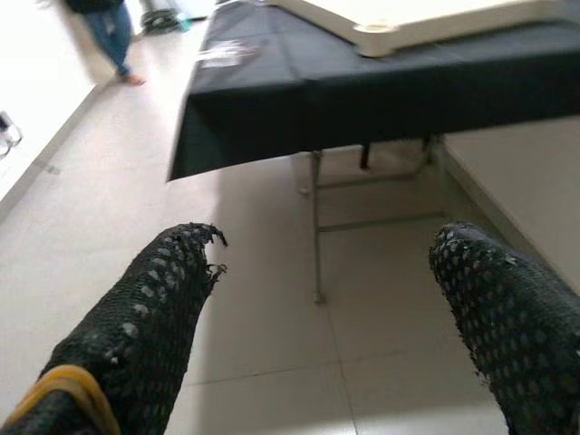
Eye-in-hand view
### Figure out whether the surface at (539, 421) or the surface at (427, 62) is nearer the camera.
The surface at (539, 421)

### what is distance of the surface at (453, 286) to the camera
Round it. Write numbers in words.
Nine centimetres

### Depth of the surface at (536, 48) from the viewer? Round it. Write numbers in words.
Forty-six centimetres

